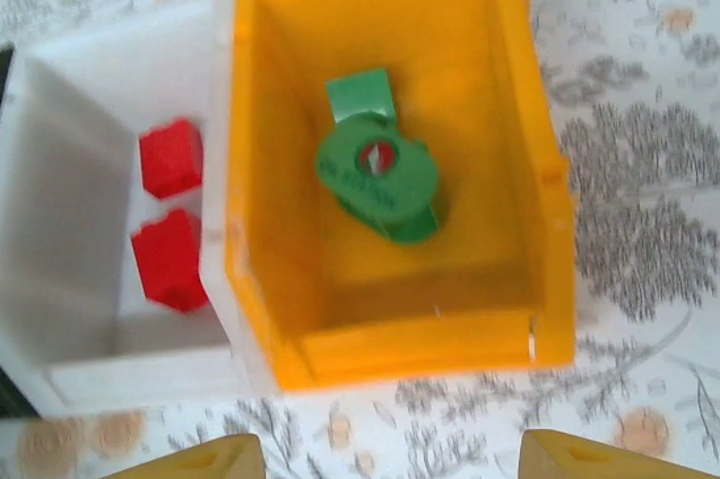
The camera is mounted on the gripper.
> is the claw on the left of the white bin at (79, 90)? True or false?
False.
> With the yellow bin at (540, 182) as the goal, is the required motion of the white bin at (79, 90) to the left or to the right in the image?
right
> Assuming the yellow bin at (540, 182) stays put, should the white bin at (79, 90) be carried down or up in the picture to reach it?
down
> which direction in depth does the yellow bin at (540, 182) travel to get to the white bin at (79, 90): farther from the camera or closer to it?
farther
